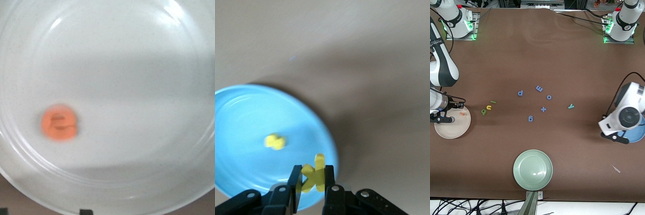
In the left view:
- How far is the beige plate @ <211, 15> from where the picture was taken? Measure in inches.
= 8
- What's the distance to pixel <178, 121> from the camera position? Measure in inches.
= 9
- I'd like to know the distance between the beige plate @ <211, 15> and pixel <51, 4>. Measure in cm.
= 10
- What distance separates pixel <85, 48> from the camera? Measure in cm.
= 20
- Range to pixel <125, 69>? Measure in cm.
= 21
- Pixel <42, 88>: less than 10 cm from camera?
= No.
